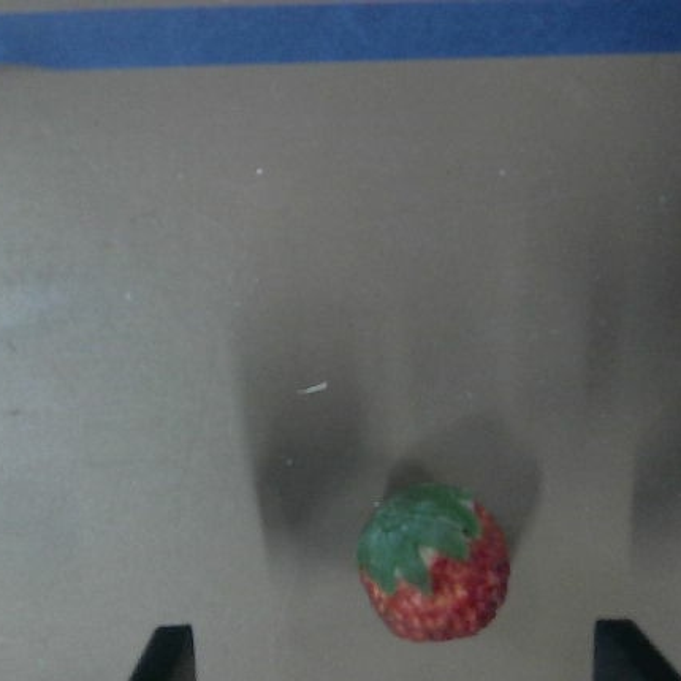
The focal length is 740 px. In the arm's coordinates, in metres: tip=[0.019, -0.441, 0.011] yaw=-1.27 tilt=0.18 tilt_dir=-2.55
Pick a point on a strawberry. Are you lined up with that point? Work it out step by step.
Strawberry: pixel (433, 553)
Where the gripper would land: (380, 597)
Error right in the picture ≈ 0.008 m
Error up in the picture ≈ 0.027 m
Picture right, in the arm's axes = (cos(yaw), sin(yaw)) = (cos(-1.27), sin(-1.27)) = (0.296, -0.955)
Picture up, in the arm's axes = (-sin(yaw), cos(yaw)) = (0.955, 0.296)
Move = error right × picture right + error up × picture up = 0.008 × (0.296, -0.955) + 0.027 × (0.955, 0.296) = (0.028, 0.000) m
Goal = tip + move = (0.019, -0.441) + (0.028, 0.000) = (0.047, -0.441) m
Length of the move = √(0.028² + 0.000²) = 0.028 m
Lined up (within 0.02 m)? 0.028 ≥ 0.02, so no
